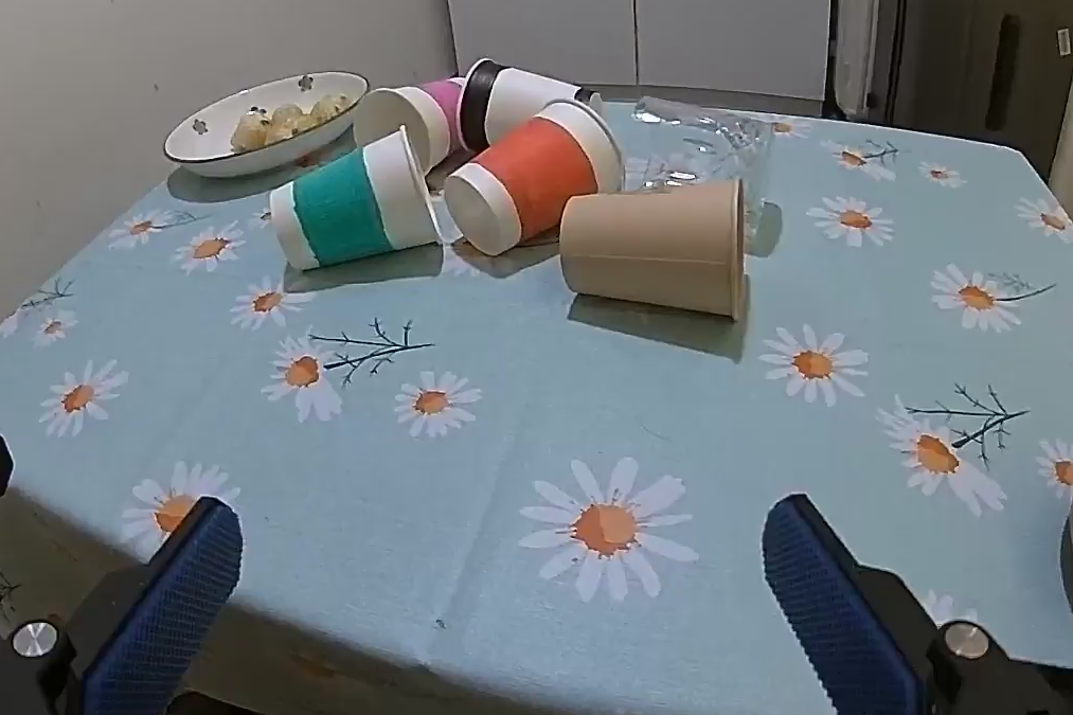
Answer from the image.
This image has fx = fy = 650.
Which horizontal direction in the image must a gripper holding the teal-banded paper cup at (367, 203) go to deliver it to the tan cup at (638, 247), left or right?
right
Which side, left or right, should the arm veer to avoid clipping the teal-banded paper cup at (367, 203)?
right
